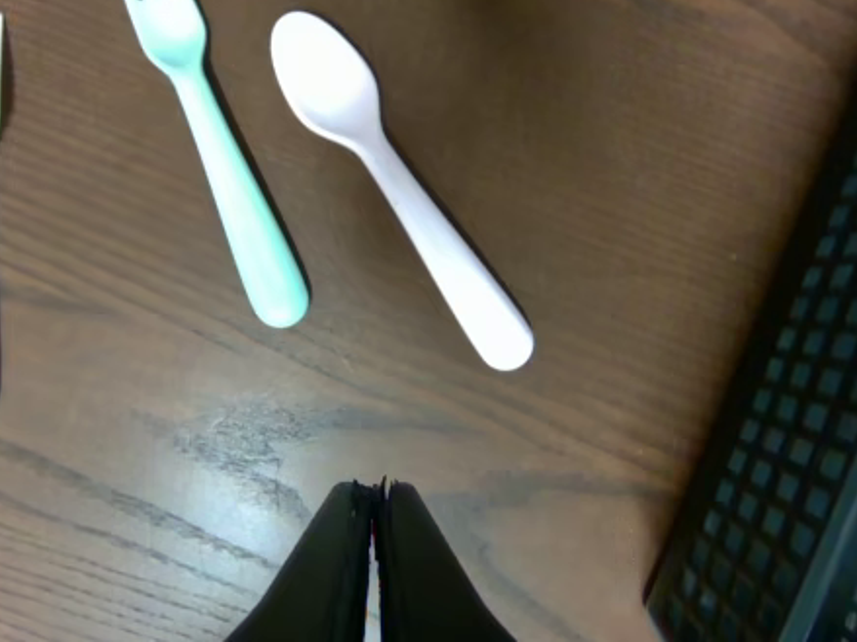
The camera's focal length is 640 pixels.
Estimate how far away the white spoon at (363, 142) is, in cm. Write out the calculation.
Physical span ≈ 16.3 cm
Opposite edges: (285, 15), (504, 370)
Apparent span = √((504 - 285)² + (370 - 15)²) = 417 px
Depth = focal length · physical span / apparent span = 640 · 16.3 / 417 = 25.0 cm
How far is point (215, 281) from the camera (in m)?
0.251
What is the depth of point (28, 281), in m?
0.249
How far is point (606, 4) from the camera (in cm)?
25.0
